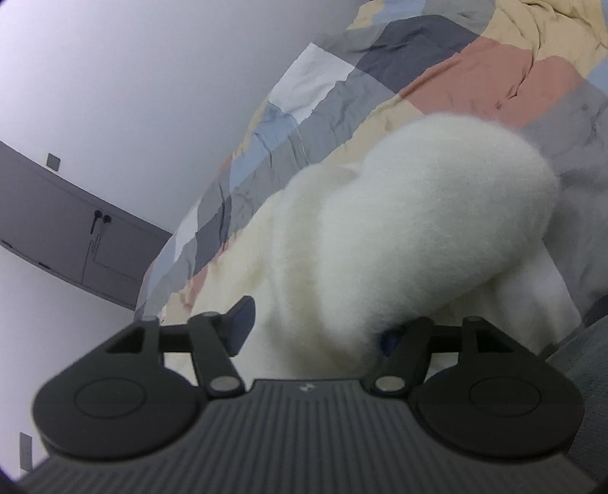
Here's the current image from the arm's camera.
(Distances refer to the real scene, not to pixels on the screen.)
Can you measure the point at (415, 108) to the point at (118, 173)?
1.471 m
Now find how far the point at (130, 89) is from the point at (490, 118).
1.362 m
Camera distance of the point at (415, 108)?
0.340 m
